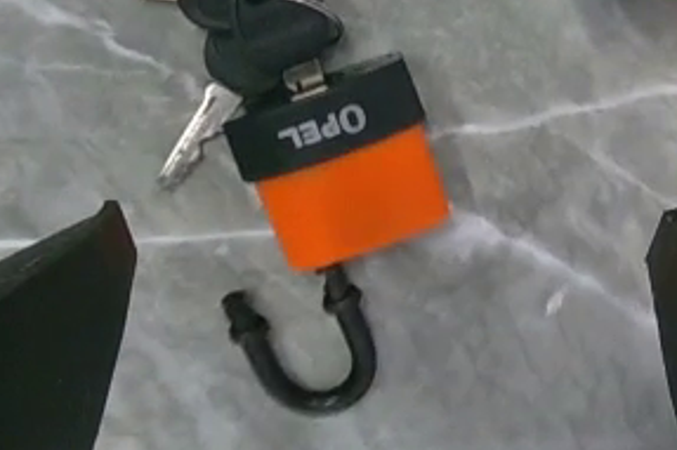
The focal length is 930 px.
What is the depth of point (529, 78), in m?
0.239
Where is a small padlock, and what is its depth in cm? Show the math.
Position in the image: (340, 168)
Edges: (261, 197), (424, 135)
Size in pixels = √((424 - 261)² + (197 - 135)²) = 174 px
True size ≈ 4.1 cm
Distance from the camera = focal length · true size / size in pixels = 930 · 4.1 / 174 = 21.9 cm
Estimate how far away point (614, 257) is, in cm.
24.7
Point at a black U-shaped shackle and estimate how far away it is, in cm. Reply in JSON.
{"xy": [340, 298], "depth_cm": 23.3}
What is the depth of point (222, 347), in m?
0.244
